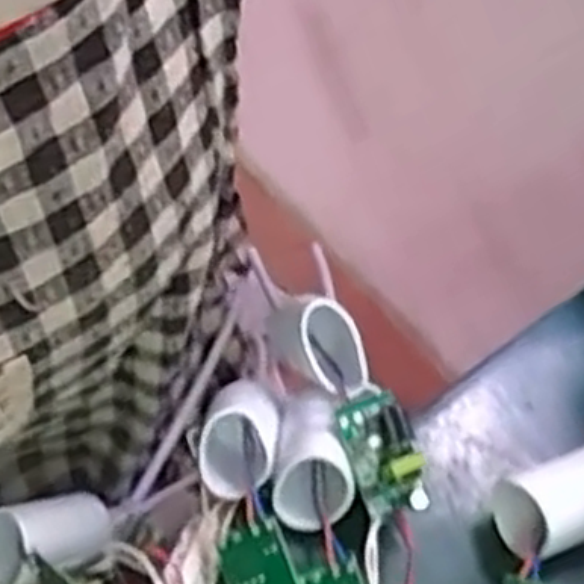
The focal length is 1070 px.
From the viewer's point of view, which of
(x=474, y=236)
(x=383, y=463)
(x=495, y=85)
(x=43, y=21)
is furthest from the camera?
(x=474, y=236)

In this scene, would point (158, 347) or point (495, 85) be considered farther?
point (495, 85)

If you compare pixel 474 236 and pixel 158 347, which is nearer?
pixel 158 347

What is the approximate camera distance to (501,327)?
985 millimetres

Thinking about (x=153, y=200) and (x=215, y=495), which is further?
(x=215, y=495)

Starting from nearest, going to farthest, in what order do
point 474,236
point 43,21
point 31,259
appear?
point 43,21, point 31,259, point 474,236

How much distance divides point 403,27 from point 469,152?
12.6cm

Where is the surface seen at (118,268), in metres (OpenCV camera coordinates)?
(-0.046, -0.006, 0.282)

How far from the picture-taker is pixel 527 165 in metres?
0.879

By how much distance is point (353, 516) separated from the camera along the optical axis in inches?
13.18

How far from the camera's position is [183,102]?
27.9 centimetres

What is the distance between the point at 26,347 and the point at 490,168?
699 millimetres

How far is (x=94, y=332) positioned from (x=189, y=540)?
8.9 cm

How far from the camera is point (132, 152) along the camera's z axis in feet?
0.887

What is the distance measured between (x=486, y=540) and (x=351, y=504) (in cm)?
5.1

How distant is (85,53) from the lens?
9.58 inches

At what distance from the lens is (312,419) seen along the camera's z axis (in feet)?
1.139

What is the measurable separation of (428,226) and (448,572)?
0.690 metres

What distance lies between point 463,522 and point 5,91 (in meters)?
0.210

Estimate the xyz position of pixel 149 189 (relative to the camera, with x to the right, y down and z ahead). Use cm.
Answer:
(-3.7, -2.7, 27.9)

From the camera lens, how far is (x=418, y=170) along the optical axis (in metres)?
1.010

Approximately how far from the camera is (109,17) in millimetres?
243

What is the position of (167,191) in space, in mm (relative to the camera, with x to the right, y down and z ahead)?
(-33, -27, 286)
